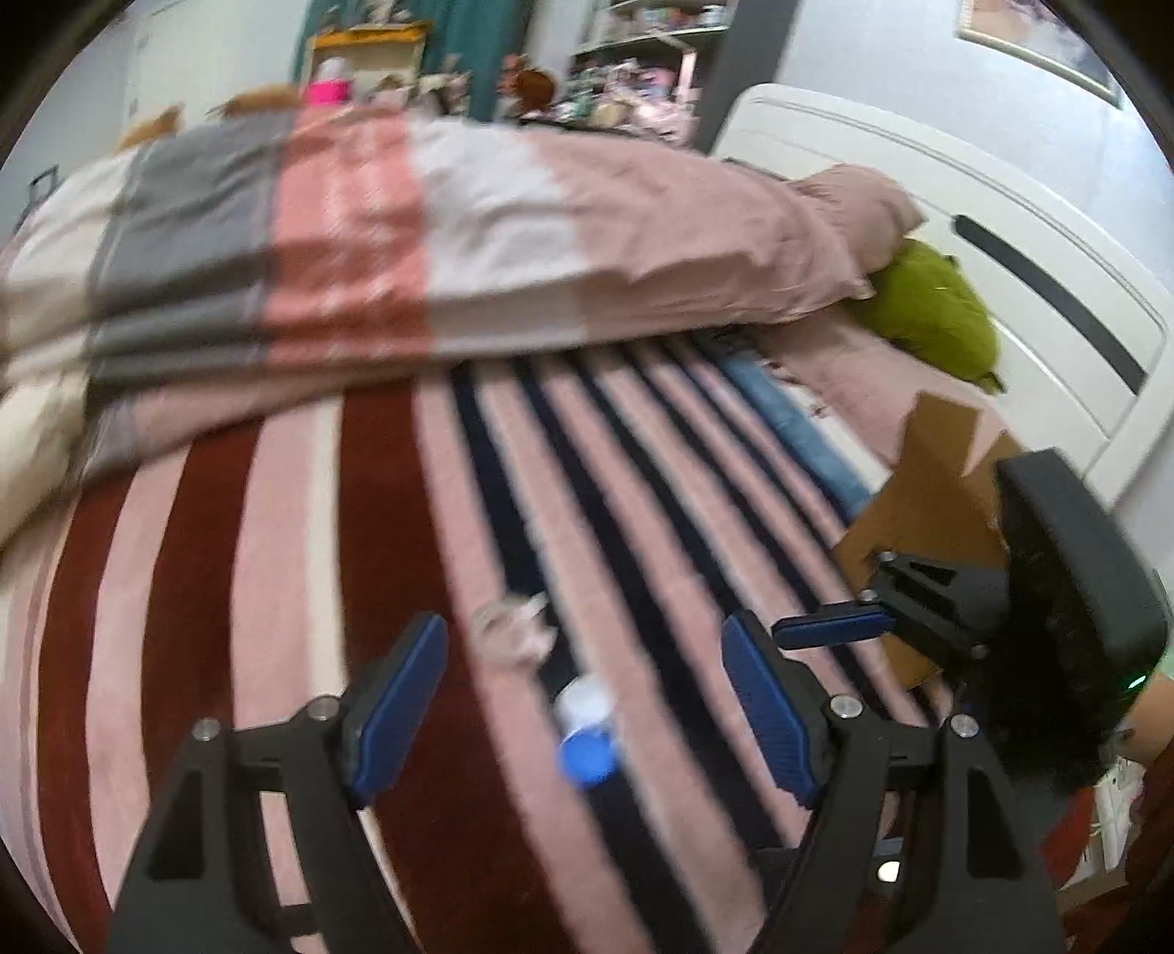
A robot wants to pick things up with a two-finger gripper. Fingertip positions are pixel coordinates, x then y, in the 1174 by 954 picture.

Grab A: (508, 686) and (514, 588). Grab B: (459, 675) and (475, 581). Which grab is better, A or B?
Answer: A

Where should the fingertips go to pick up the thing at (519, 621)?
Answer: [[502, 678], [515, 593]]

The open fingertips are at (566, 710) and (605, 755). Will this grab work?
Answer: No

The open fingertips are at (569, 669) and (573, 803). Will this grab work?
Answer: Yes

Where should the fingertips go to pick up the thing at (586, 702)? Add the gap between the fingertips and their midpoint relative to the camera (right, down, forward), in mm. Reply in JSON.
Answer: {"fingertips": [[542, 732], [628, 734]], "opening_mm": 48, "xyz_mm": [1, 129, 219]}

